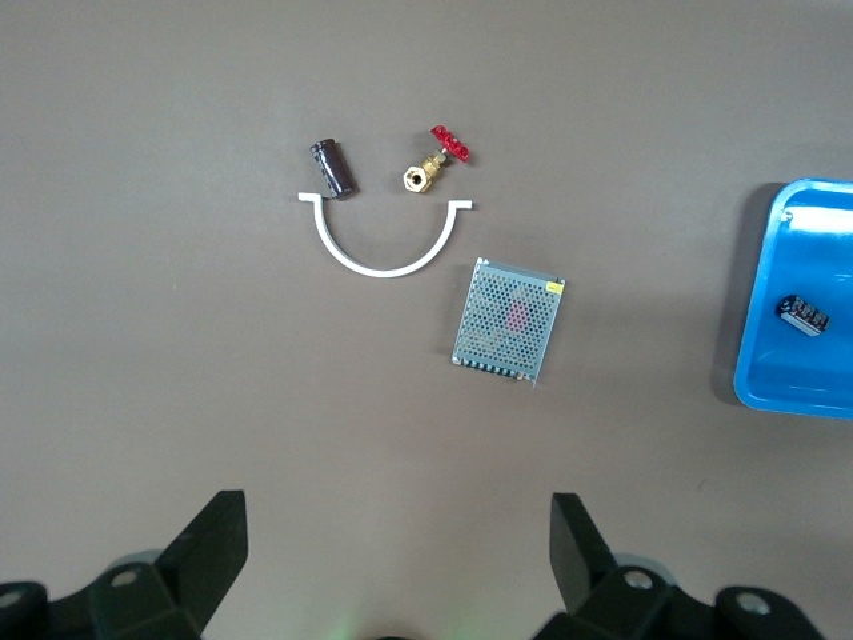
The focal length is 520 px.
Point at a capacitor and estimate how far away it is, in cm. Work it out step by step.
Pixel: (331, 168)
Edges: (321, 140), (346, 196)
Size in pixels = √((346 − 321)² + (196 − 140)²) = 61 px
Real size ≈ 6.6 cm
Depth = focal length × real size / size in pixels = 520 × 6.6 / 61 = 56.3 cm
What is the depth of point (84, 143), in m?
0.61
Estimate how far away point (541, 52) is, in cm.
57.0
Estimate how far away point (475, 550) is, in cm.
68.2
